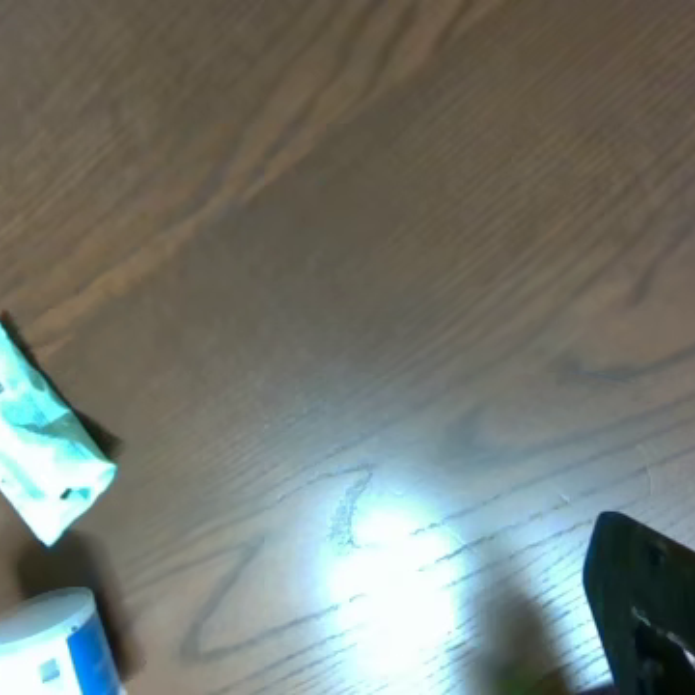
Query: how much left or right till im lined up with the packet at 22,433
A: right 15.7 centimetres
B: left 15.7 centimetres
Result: B
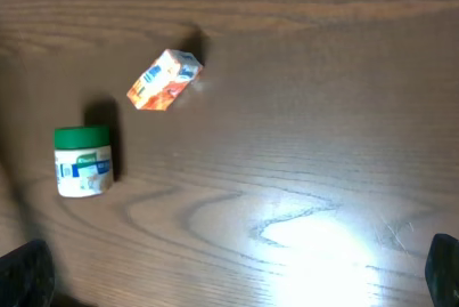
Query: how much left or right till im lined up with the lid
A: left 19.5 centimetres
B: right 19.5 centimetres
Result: A
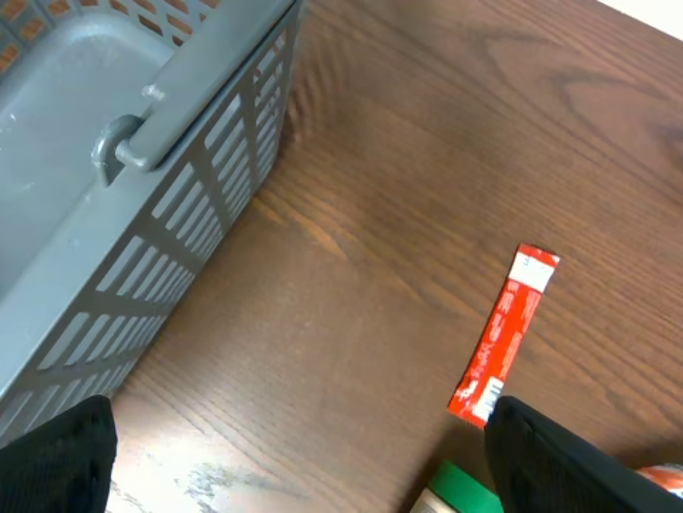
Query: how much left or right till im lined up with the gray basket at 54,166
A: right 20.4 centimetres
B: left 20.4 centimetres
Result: B
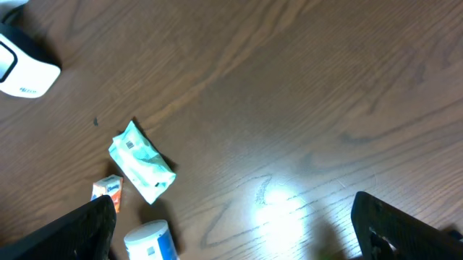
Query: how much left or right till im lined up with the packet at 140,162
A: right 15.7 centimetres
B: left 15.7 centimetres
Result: B
